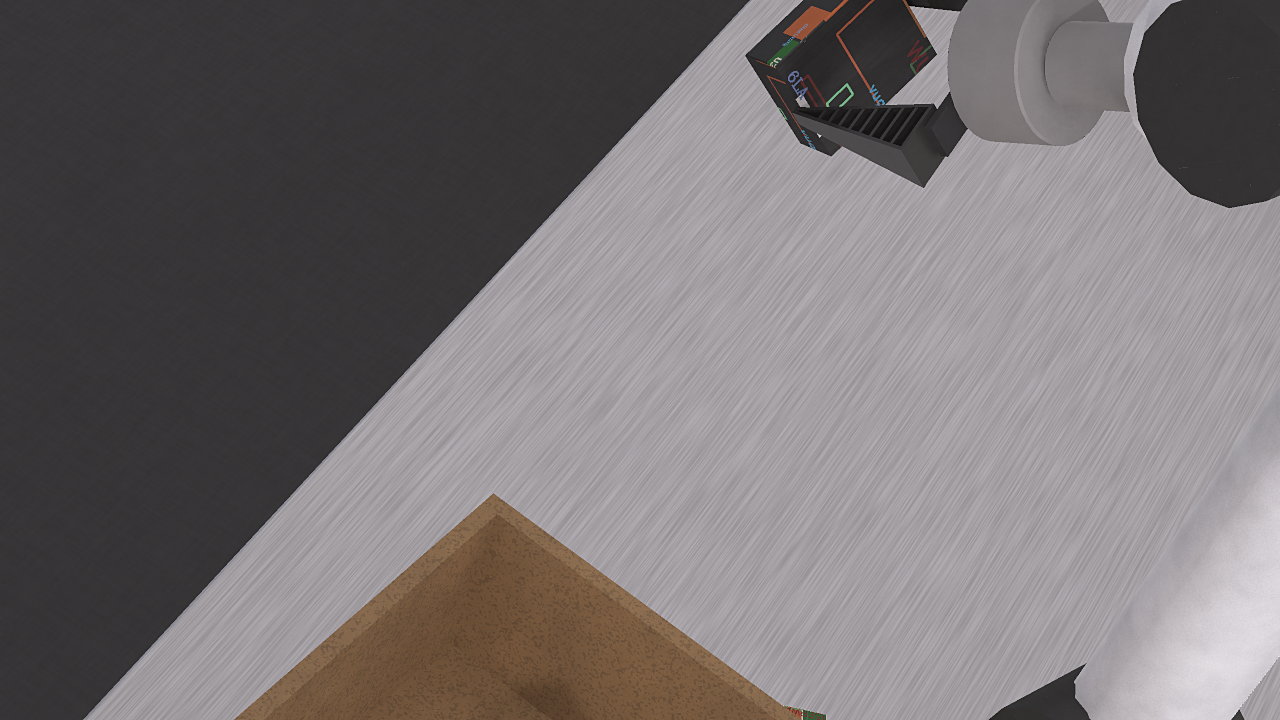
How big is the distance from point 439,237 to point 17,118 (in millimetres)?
461

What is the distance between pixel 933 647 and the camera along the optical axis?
1.853 metres

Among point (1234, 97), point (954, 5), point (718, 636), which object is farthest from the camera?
point (718, 636)

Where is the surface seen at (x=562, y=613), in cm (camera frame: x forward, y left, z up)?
(167.1, 4.4, -14.2)

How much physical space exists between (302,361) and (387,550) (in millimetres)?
1244

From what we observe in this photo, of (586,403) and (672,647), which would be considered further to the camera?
(586,403)

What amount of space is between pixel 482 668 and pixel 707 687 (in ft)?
0.538

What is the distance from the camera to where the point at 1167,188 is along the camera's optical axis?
7.368 ft

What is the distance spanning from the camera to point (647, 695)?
166.5 cm

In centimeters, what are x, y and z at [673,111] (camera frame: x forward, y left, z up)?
(214.5, -2.4, 17.9)

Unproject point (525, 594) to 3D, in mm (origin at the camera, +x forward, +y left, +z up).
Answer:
(1681, 65, -132)

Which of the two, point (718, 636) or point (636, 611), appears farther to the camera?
point (718, 636)

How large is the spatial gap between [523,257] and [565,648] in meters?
0.388

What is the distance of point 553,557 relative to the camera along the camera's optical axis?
1.652m

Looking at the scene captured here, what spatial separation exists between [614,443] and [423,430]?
0.412 ft

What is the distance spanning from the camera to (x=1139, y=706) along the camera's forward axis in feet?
5.097

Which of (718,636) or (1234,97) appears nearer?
(1234,97)

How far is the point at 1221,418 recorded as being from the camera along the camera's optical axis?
2080 millimetres

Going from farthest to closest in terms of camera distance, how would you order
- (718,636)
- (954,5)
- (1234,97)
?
(718,636), (954,5), (1234,97)

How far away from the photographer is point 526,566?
5.475 feet

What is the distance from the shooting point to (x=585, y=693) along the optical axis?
169.4 centimetres

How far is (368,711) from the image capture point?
1.681 meters

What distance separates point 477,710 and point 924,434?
1.381 feet
